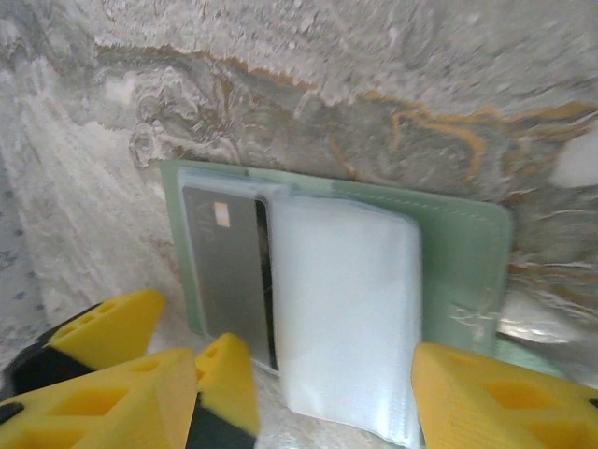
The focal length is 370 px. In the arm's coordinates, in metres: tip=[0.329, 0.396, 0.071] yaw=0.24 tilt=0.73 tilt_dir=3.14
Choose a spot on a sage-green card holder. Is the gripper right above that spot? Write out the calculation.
Sage-green card holder: at (465, 233)
Spot straight below the gripper: (377, 307)
Error right in the picture ≈ 0.021 m
Error up in the picture ≈ 0.026 m
Picture right, in the arm's axes = (cos(yaw), sin(yaw)) = (cos(0.24), sin(0.24)) = (0.971, 0.238)
Picture up, in the arm's axes = (-sin(yaw), cos(yaw)) = (-0.238, 0.971)
Move = error right × picture right + error up × picture up = 0.021 × (0.971, 0.238) + 0.026 × (-0.238, 0.971) = (0.014, 0.030) m
Target = tip + move = (0.329, 0.396) + (0.014, 0.030) = (0.343, 0.426) m
Distance to move = √(0.014² + 0.030²) = 0.033 m
Lined up (within 0.02 m)? 0.033 ≥ 0.02, so no
